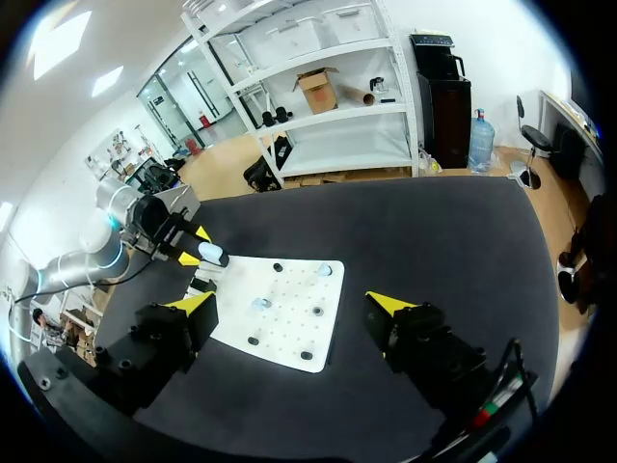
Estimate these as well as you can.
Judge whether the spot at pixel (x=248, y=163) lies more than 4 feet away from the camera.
Yes
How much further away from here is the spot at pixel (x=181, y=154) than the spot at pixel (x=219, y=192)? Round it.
5 feet, approximately.
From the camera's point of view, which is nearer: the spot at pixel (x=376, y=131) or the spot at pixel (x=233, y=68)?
It's the spot at pixel (x=376, y=131).
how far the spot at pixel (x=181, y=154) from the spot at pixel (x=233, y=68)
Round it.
That's roughly 9 feet.
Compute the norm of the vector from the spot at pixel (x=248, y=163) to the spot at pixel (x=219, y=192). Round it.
My estimate is 2 feet.
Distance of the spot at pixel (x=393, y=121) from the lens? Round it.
Roughly 5 feet from the viewpoint.
